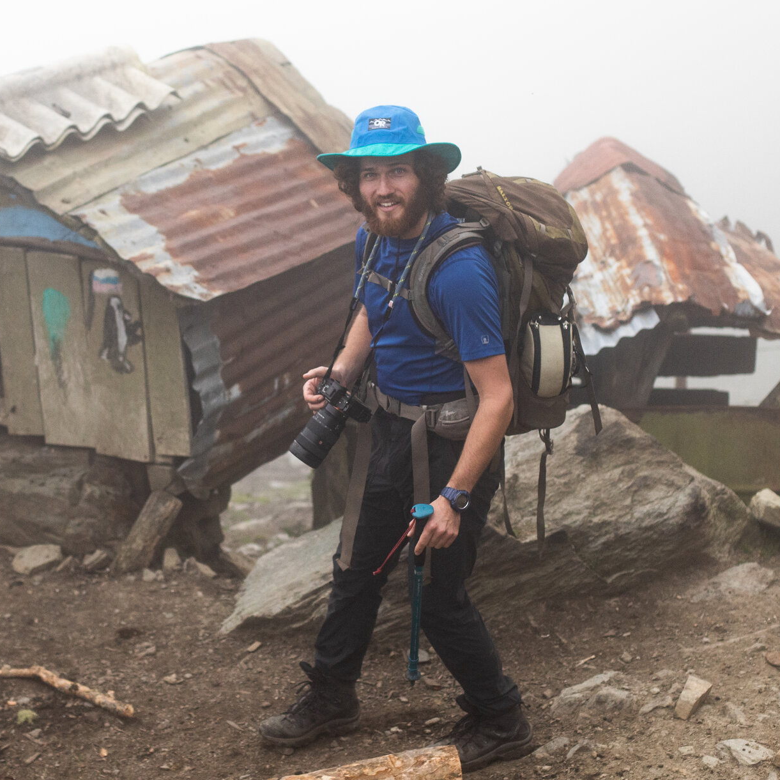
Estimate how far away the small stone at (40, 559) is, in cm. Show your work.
Endpoints: (11, 565), (61, 551)
True size: about 38.0 cm
Size in the image = sqrt((61 - 11)^2 + (565 - 551)^2) = 52 px
Focal length: about 940 px
Depth = focal length * true size / size in the image = 940 * 38.0 / 52 = 686.9 cm
